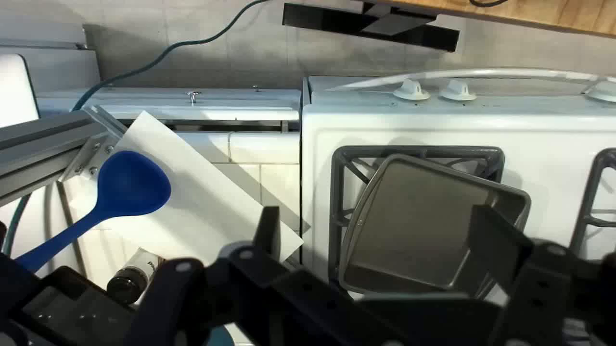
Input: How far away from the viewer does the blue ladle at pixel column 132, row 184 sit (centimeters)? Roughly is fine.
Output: 45cm.
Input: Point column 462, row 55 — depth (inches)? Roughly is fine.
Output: 55in.
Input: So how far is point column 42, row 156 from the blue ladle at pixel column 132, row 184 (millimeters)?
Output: 99mm.
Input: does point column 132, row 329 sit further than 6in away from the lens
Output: Nope.
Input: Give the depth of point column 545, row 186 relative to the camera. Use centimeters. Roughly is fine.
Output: 56cm.
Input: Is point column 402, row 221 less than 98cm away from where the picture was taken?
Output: Yep.
